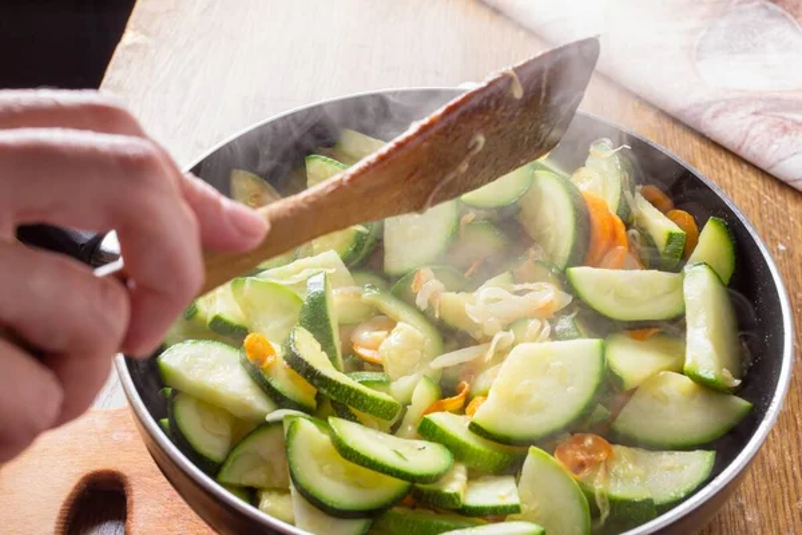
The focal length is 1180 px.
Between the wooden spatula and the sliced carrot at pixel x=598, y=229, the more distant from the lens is the sliced carrot.
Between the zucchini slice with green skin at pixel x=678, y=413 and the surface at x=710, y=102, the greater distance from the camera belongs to the surface at x=710, y=102.
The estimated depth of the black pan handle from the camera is 0.490 m.
